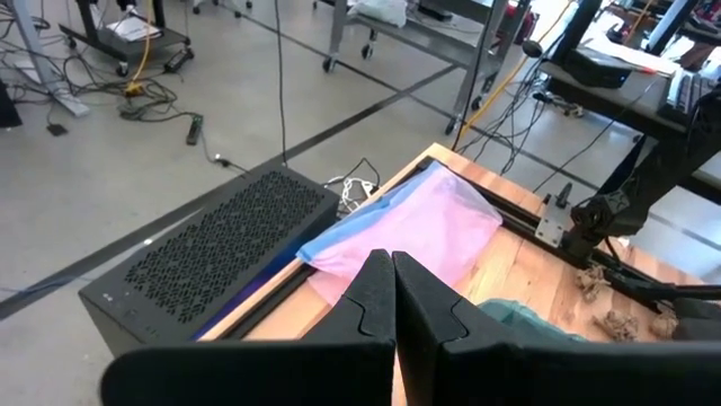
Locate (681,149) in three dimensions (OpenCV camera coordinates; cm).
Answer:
(49.1, -8.9, 55.8)

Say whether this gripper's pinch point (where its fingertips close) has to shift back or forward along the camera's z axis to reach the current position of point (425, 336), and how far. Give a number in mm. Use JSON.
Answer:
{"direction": "back", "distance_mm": 41}

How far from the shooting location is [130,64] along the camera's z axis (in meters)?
2.522

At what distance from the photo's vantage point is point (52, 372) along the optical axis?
1.102 m

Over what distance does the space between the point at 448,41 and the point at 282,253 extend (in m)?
2.946

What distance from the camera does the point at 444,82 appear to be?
11.394 feet

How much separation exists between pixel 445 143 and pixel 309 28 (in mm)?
2142

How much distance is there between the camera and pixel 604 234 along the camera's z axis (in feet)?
2.261

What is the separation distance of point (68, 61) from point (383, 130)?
2203 mm

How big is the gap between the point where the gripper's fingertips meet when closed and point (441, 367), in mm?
49

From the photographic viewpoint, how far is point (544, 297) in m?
0.675

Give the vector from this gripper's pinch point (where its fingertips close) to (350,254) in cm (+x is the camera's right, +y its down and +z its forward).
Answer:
(-3.1, 5.9, 49.3)

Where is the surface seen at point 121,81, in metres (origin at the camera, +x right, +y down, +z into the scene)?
(-1.612, -0.831, 2.400)

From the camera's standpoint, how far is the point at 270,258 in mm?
854

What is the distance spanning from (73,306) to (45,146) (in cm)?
104.9

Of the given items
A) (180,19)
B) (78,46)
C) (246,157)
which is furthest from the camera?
(180,19)

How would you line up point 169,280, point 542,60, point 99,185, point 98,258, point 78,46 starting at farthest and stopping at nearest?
point 78,46, point 99,185, point 98,258, point 542,60, point 169,280

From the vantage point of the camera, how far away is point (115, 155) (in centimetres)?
187.5

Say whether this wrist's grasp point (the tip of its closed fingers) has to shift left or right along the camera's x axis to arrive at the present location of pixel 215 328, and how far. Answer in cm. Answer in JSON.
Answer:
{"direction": "left", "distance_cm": 21.4}

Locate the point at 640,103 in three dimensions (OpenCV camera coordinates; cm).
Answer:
(68.6, -25.7, 89.4)

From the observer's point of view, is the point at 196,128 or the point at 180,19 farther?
the point at 180,19

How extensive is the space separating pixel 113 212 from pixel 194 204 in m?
0.332

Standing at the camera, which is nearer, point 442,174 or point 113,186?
point 442,174

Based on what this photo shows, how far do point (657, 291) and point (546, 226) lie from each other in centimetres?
22.7

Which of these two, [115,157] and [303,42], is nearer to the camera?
[115,157]

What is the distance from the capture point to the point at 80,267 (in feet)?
4.526

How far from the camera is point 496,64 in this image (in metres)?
3.080
